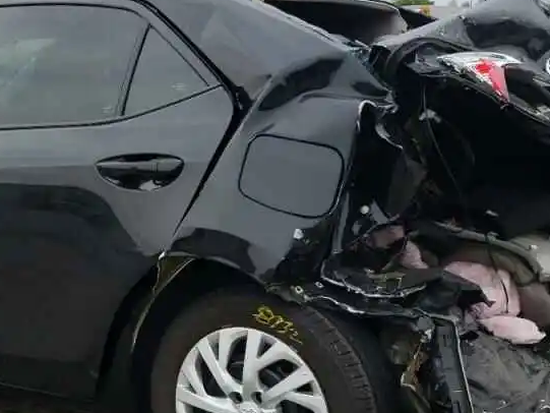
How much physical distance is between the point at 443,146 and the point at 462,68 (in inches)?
14.4

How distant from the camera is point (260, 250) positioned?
3042 millimetres

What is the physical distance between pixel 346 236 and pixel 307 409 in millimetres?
518

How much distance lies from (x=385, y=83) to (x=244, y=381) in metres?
0.96

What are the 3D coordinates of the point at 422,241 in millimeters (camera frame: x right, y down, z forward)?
(457, 112, 3451)

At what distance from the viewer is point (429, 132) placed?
3256mm

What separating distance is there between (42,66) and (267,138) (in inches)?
38.5

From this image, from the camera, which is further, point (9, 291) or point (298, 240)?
point (9, 291)

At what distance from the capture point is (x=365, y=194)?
310 centimetres

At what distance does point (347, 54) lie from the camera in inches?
128

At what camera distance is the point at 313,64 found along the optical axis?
3.23 meters

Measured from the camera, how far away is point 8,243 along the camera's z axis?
3523 millimetres

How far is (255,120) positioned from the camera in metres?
3.20

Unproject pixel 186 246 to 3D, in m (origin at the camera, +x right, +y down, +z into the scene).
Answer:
(-0.26, 0.12, 3.17)

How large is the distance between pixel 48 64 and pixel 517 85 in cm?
154

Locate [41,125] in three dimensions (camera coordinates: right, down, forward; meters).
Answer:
(-0.78, -0.27, 3.57)

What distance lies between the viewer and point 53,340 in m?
3.51

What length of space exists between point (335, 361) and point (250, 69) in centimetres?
91

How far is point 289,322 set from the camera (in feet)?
10.2
